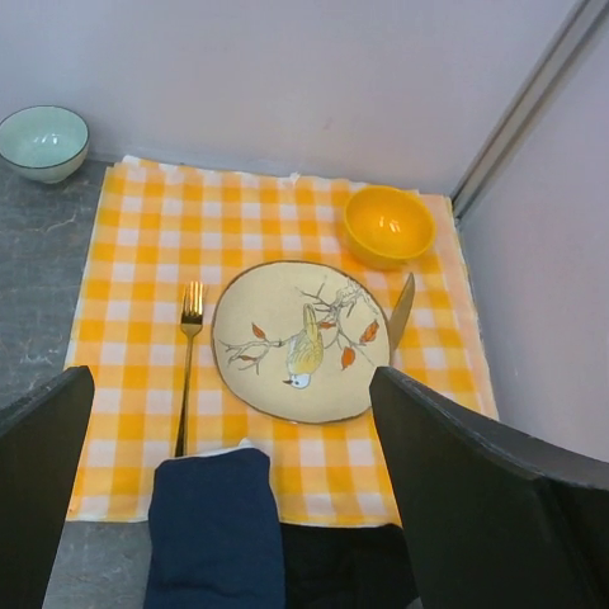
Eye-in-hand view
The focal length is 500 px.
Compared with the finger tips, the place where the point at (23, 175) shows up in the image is higher.
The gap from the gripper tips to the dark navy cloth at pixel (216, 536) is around 12 inches.
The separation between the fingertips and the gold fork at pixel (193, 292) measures 17 inches.
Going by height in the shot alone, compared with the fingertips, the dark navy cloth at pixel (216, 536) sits lower.
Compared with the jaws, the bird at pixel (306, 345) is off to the right.
